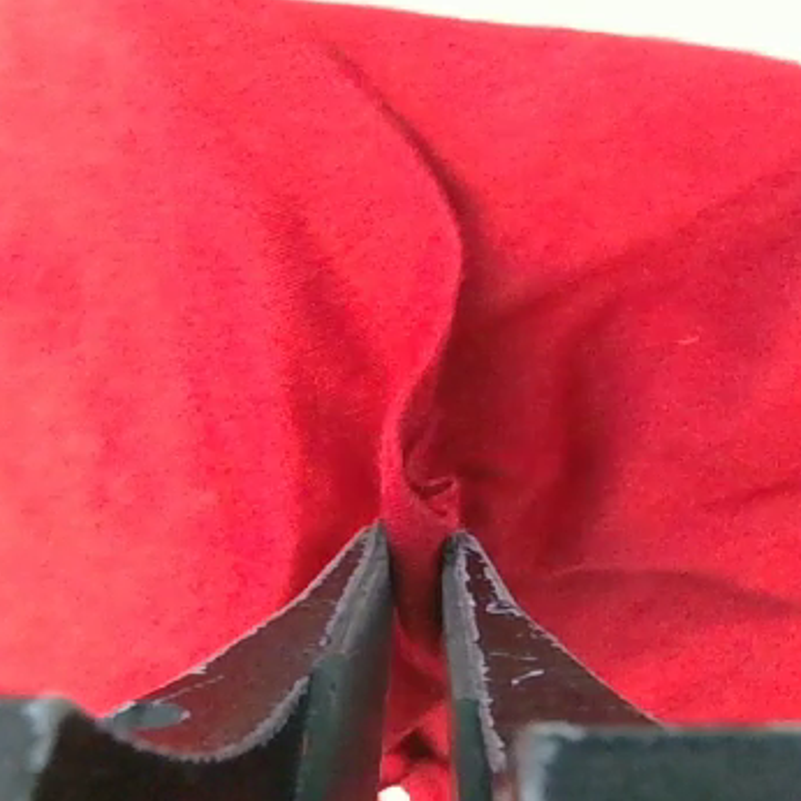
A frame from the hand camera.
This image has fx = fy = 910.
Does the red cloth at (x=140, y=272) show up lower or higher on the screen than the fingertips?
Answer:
higher
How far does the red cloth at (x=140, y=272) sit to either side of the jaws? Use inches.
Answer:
2.2 left
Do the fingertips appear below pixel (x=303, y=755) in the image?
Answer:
no
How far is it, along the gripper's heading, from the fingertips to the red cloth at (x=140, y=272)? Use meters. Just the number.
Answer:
0.058
